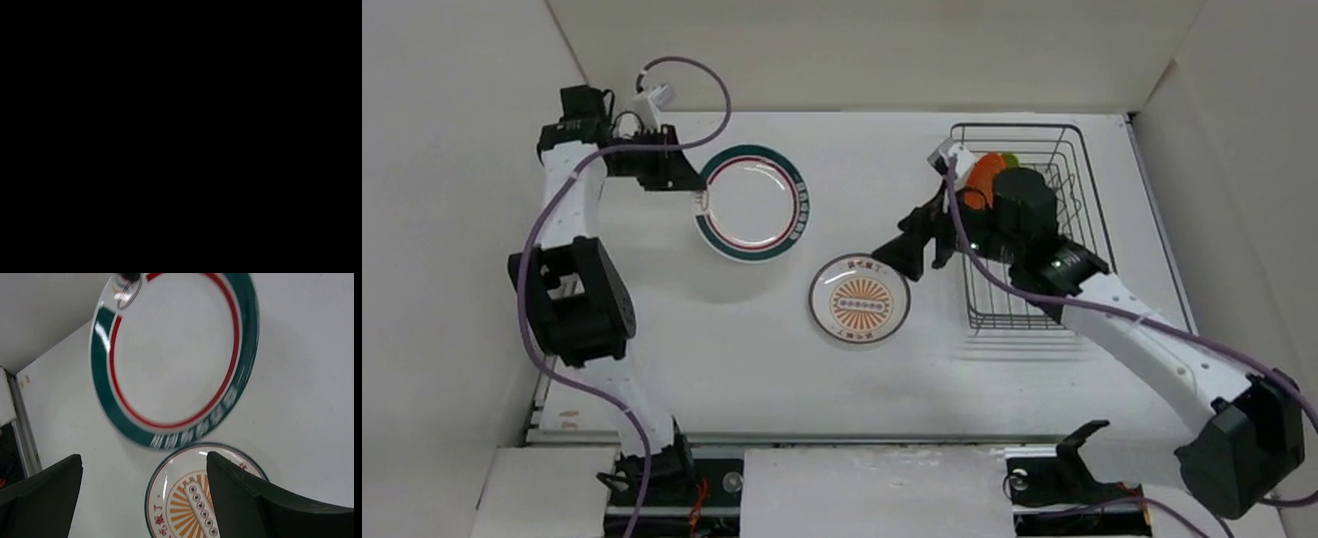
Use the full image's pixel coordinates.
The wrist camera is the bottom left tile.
Is the gripper currently to the right of the sunburst plate at pixel (202, 515), so that it must move left? Answer yes or no.
Answer:
no
How far forward is the sunburst plate at pixel (202, 515), measured from the fingertips along where the gripper points? (in cm)
Answer:
4.6 centimetres
